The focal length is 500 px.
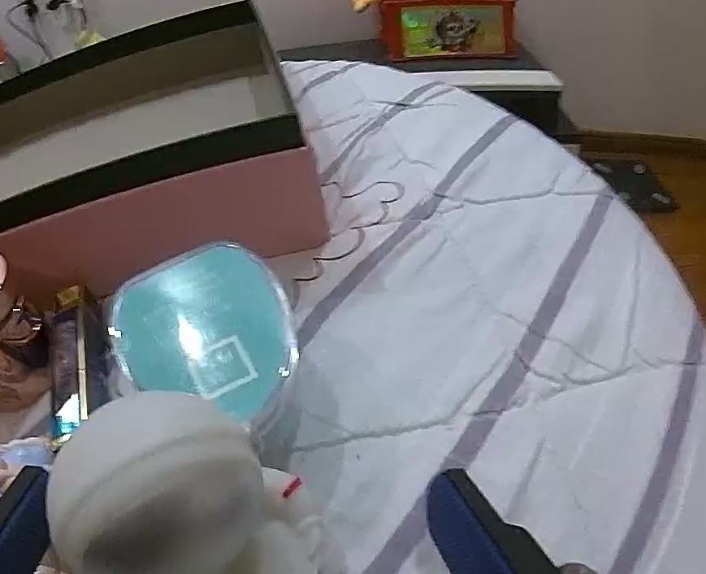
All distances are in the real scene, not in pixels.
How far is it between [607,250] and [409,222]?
86 millimetres

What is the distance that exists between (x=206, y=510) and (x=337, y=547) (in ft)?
0.170

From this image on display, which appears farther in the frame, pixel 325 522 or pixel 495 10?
pixel 495 10

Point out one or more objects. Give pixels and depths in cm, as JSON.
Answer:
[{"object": "teal-lidded case", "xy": [205, 336], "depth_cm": 13.5}, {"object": "pink box", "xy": [120, 212], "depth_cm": 17.2}]

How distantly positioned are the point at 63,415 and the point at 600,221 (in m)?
0.225

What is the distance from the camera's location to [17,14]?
1053 millimetres

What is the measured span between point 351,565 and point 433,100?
254mm

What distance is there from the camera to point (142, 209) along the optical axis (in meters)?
0.174

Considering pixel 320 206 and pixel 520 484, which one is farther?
pixel 320 206

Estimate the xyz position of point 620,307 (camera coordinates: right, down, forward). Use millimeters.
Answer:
(101, 5, 169)

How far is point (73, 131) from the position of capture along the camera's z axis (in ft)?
1.062

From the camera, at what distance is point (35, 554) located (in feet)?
0.249

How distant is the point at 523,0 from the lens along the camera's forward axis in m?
1.206

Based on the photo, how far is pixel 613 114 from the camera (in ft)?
4.753

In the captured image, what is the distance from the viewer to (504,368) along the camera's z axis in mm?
155

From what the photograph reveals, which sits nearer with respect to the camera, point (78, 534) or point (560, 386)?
point (78, 534)

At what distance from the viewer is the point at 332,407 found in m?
0.151

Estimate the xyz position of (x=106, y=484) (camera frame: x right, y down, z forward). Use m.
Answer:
(-0.041, 0.033, 0.073)
